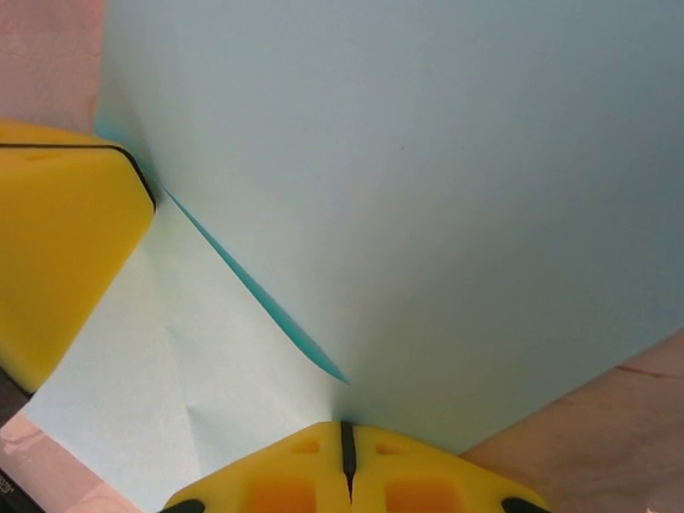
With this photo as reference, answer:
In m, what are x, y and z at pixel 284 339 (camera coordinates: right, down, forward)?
(-0.010, 0.014, 0.081)

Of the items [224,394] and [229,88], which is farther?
[224,394]

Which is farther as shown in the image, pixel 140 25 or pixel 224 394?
pixel 224 394

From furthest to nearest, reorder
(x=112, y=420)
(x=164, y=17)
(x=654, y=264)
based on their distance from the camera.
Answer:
1. (x=112, y=420)
2. (x=164, y=17)
3. (x=654, y=264)

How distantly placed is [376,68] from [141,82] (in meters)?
0.041

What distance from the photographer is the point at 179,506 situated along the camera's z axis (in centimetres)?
6.0

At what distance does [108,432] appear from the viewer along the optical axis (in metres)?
0.160

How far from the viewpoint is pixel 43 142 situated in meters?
0.077

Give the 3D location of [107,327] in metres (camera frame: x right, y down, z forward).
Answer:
(-0.061, 0.019, 0.122)

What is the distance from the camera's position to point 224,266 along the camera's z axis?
3.19 inches

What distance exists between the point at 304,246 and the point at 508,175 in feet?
0.100

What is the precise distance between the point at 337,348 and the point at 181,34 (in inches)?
1.99

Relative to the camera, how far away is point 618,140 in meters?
0.042

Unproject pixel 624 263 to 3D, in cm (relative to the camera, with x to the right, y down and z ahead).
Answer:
(2.8, 0.1, 4.5)

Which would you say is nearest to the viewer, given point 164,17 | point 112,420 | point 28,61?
point 164,17

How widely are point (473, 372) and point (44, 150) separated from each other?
71mm

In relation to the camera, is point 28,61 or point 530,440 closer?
point 530,440

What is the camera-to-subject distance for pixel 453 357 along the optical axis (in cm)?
6.2

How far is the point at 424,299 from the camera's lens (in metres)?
0.061

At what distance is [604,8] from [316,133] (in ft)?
0.106

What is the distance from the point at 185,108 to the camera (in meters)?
0.070

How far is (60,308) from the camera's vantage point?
7.0 centimetres
